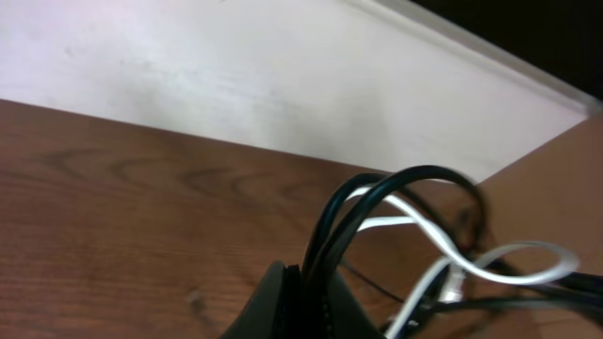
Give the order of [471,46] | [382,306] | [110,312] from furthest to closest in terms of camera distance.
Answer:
1. [382,306]
2. [471,46]
3. [110,312]

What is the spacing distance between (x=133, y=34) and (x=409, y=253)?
69.3cm

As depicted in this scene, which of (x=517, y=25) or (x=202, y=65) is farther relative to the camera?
(x=517, y=25)

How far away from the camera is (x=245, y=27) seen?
0.446 metres

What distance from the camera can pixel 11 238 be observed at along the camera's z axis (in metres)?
0.405

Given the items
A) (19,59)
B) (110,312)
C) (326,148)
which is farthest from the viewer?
(326,148)

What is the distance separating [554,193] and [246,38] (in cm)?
85.9

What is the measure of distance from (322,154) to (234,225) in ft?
0.940

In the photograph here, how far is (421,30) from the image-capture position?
1.605 feet

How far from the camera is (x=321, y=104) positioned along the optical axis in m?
0.598

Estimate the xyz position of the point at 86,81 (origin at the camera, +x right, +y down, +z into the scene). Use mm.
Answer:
(-350, -142, 487)

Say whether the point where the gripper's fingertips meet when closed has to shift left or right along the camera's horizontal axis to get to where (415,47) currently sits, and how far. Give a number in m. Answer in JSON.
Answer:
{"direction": "right", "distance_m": 0.190}

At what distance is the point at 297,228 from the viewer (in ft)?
2.027

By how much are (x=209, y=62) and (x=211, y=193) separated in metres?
0.233

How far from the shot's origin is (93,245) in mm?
443

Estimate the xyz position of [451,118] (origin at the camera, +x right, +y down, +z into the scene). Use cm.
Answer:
(33.3, -11.6, 68.6)

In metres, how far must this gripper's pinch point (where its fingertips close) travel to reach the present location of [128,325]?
0.434

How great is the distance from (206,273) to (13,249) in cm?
25.3

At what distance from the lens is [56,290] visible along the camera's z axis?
0.397 m

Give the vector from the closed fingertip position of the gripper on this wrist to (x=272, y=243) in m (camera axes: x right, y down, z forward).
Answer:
(-0.057, 0.104, 0.479)

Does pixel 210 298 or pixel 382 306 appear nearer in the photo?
pixel 210 298

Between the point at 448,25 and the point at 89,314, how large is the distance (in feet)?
2.318

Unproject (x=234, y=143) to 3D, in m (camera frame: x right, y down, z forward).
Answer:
(-0.150, -0.057, 0.661)

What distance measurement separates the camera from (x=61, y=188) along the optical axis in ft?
1.520

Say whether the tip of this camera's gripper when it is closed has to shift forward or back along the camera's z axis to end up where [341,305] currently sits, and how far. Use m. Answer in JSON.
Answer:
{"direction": "back", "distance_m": 0.030}

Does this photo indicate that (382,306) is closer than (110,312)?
No

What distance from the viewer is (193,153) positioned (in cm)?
60.1
